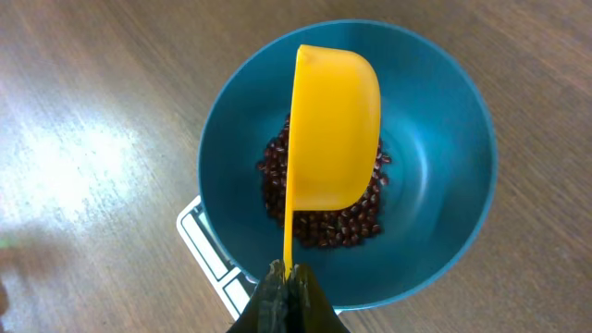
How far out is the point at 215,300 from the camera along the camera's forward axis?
27.6 cm

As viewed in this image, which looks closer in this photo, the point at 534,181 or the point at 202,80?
the point at 534,181

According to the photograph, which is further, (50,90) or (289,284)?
(50,90)

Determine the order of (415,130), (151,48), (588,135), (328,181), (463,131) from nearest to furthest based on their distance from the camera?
1. (328,181)
2. (463,131)
3. (415,130)
4. (588,135)
5. (151,48)

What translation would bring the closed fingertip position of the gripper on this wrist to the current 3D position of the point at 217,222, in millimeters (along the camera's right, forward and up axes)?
(-46, 90, 0)

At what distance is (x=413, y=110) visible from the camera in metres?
0.210

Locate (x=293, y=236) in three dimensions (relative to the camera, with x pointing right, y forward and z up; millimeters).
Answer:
(0, 227, -53)

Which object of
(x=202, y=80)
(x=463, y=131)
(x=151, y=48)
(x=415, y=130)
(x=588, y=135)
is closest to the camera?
(x=463, y=131)

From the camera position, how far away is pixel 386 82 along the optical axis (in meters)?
0.212

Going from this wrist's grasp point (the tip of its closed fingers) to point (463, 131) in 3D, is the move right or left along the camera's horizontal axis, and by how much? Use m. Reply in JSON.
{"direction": "right", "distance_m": 0.099}

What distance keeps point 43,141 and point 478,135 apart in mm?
454

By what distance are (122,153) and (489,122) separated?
0.343 m

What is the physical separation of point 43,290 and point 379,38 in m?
0.411

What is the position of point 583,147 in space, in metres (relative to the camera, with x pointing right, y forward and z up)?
(0.230, 0.236, 0.014)

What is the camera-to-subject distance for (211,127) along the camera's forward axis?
197 mm

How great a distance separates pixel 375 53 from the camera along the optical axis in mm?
197

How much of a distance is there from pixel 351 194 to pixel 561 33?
285mm

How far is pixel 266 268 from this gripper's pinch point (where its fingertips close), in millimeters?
92

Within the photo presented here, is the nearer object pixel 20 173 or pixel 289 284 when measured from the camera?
pixel 289 284

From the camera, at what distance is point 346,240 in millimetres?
215

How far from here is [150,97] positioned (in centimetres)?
34.0

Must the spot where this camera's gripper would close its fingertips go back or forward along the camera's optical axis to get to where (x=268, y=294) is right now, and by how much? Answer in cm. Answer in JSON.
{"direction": "back", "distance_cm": 2.6}

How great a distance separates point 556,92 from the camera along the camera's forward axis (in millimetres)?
248

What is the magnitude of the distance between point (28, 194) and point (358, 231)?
387 mm

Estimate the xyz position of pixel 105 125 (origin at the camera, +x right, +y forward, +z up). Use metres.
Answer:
(-0.218, 0.347, 0.047)

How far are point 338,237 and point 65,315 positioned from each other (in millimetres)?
303

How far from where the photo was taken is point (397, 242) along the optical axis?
20.2 cm
